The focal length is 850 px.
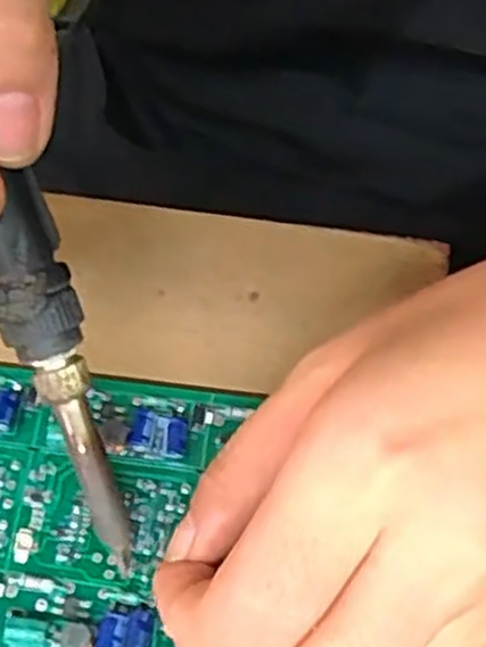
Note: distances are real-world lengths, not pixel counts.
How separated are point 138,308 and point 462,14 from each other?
13.8cm

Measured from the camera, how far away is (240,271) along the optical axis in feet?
0.833

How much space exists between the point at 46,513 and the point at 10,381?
0.038 metres

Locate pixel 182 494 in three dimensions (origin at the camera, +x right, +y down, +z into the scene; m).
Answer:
(-0.016, 0.044, 0.217)

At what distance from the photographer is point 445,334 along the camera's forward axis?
17.0 cm

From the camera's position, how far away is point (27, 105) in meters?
0.175

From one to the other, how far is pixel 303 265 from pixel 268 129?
133 millimetres

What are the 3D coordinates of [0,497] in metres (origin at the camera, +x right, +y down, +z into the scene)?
(-0.063, 0.045, 0.215)

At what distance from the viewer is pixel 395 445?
0.152 meters

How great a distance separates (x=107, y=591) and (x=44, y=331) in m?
0.069

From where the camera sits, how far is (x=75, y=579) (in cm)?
20.7

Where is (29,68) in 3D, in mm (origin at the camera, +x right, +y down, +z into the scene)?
(-44, -52, 171)

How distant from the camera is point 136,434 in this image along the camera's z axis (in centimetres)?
21.7

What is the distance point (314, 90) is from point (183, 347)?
0.161 metres

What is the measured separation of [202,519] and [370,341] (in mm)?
55

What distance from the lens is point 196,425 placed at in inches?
8.80

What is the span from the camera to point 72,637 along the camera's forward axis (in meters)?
0.195

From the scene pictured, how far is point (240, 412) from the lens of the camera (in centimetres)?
22.4
